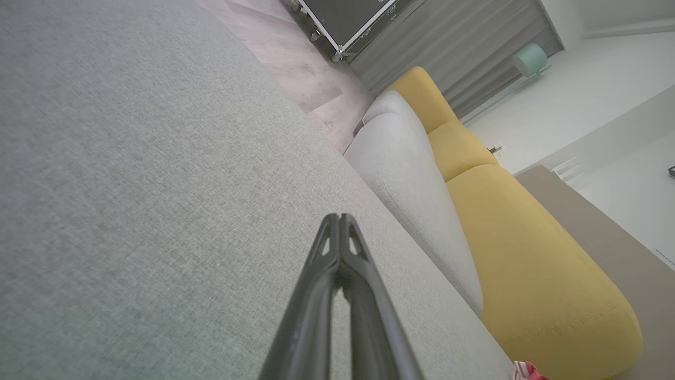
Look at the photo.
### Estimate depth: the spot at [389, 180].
67.2 cm

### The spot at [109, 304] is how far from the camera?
10.2 cm

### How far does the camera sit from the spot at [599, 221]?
110.9 cm

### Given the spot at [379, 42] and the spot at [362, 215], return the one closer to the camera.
the spot at [362, 215]

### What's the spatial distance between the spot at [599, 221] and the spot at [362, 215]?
140.1 cm

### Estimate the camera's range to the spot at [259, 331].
14.3 cm

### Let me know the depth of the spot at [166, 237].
13.1 cm

